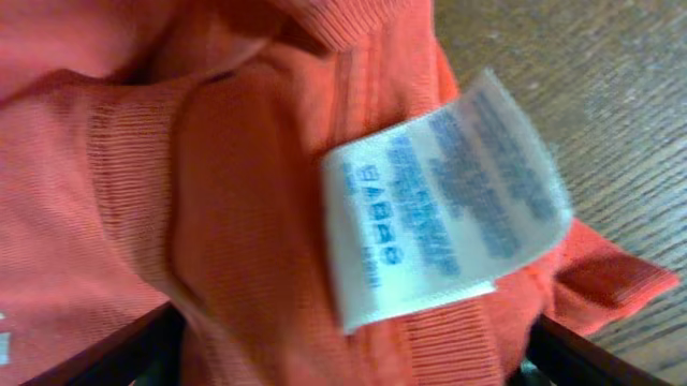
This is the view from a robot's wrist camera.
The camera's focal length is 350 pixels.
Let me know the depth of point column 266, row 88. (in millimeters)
73 millimetres.

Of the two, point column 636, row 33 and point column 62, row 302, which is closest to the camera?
Point column 636, row 33.

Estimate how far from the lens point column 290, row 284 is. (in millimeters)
62 millimetres.

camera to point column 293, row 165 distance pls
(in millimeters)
70 millimetres.

